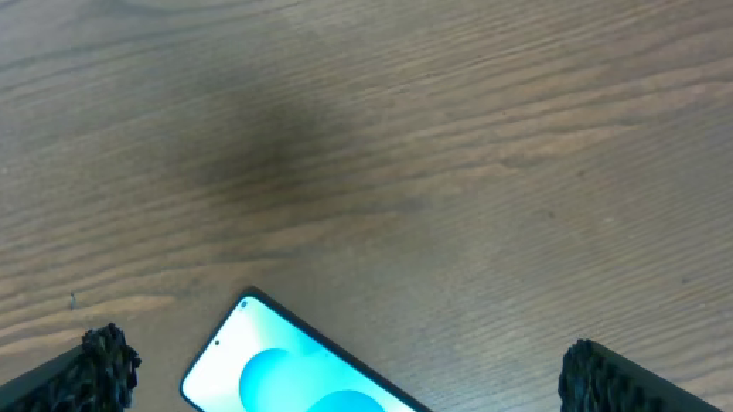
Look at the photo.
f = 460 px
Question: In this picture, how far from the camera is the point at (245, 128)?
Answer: about 33.3 centimetres

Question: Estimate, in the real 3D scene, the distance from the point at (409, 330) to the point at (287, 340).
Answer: about 7.7 centimetres

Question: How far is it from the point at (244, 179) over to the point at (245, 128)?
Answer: about 4.0 centimetres

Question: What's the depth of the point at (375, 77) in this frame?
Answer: about 34.6 centimetres

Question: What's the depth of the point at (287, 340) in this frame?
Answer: about 28.2 centimetres

